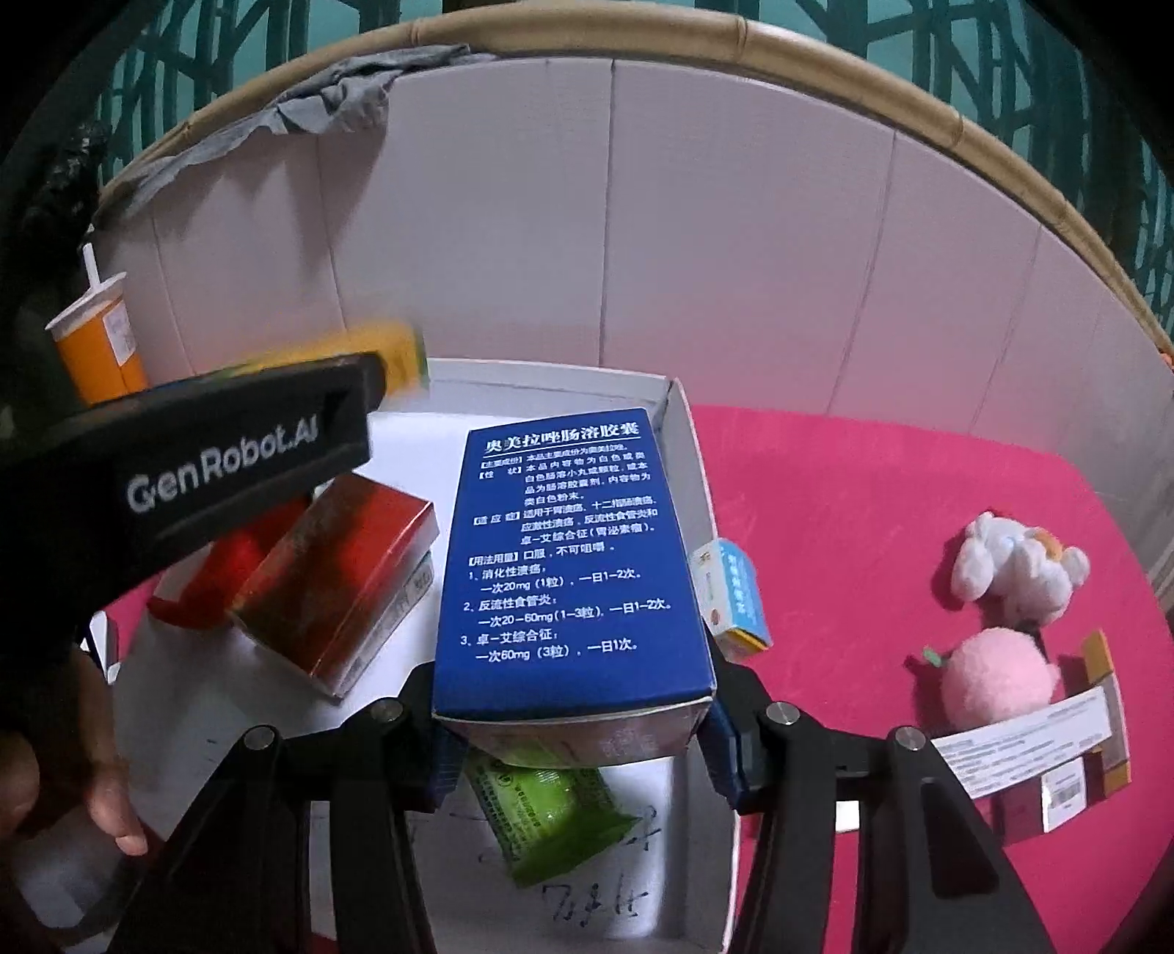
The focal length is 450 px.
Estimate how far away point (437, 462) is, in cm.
26.9
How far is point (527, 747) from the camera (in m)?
0.084
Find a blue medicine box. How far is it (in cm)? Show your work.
Pixel: (573, 558)
Edges: (439, 611), (690, 576)
Span in the image = √((690 - 439)² + (611 - 576)²) = 253 px
Real span ≈ 4.9 cm
Depth = focal length × real span / span in the image = 450 × 4.9 / 253 = 8.7 cm
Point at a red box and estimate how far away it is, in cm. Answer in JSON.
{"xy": [345, 580], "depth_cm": 14.6}
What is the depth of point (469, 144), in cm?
20.6
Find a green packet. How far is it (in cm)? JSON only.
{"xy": [551, 815], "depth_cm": 12.8}
